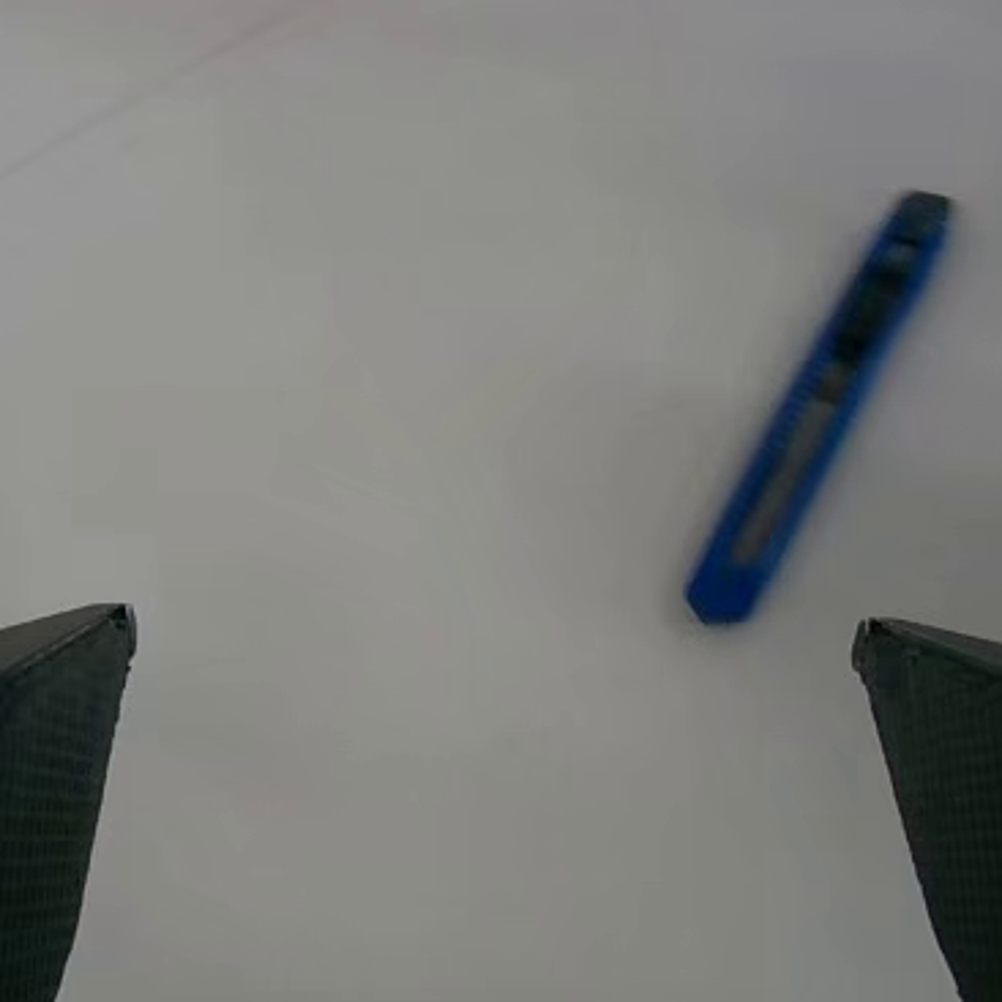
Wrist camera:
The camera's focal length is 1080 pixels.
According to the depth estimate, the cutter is 23 centimeters from the camera.
